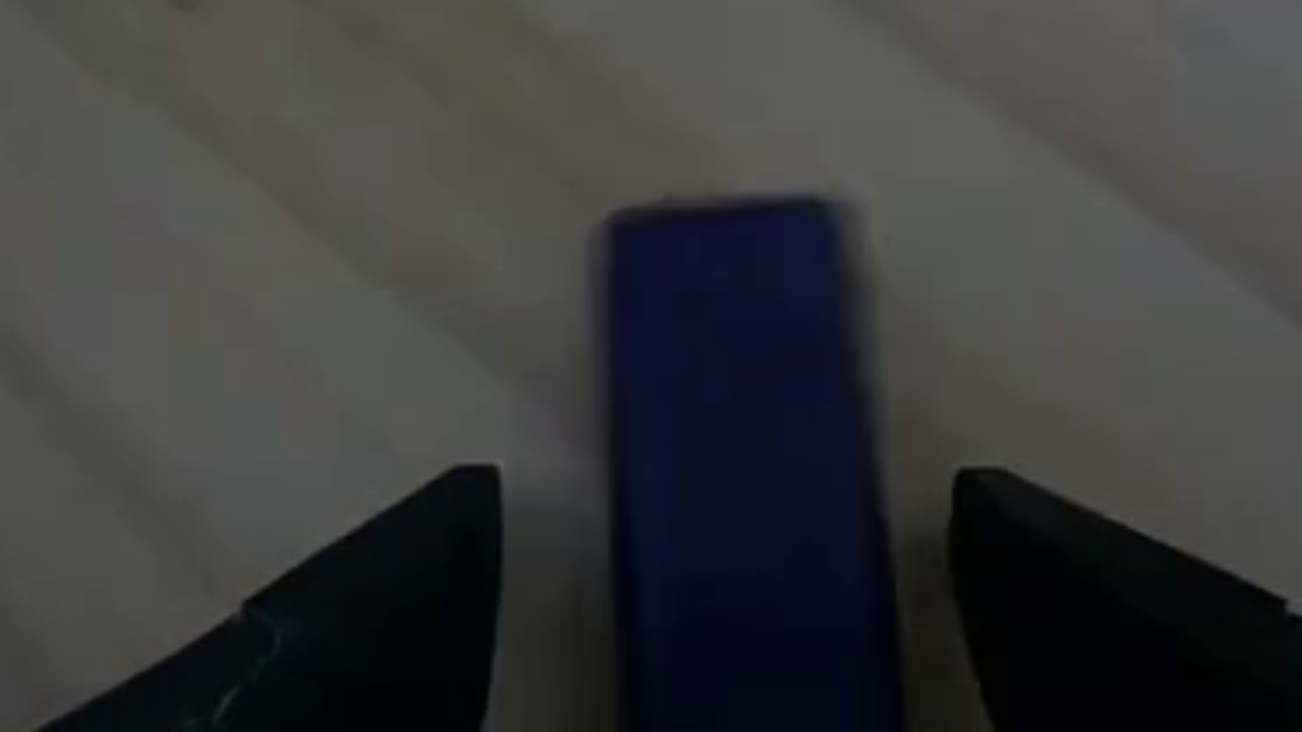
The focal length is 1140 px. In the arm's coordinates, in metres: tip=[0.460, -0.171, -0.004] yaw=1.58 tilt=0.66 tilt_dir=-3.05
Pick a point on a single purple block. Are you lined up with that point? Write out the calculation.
Single purple block: pixel (747, 516)
Spot straight below the gripper: (736, 506)
Offset right in the image ~ 0.000 m
Offset up in the image ~ -0.002 m
Image right, in the arm's axes = (cos(yaw), sin(yaw)) = (cos(1.58), sin(1.58)) = (-0.009, 1.000)
Image up, in the arm's axes = (-sin(yaw), cos(yaw)) = (-1.000, -0.009)
Move = offset right * image right + offset up * image up = 0.000 * (-0.009, 1.000) + (-0.002) * (-1.000, -0.009) = (0.002, 0.000) m
New position = tip + move = (0.460, -0.171) + (0.002, 0.000) = (0.462, -0.171) m
Distance to move = sqrt(0.002**2 + 0.000**2) = 0.002 m
Lined up (within 0.02 m)? 0.002 < 0.02, so yes
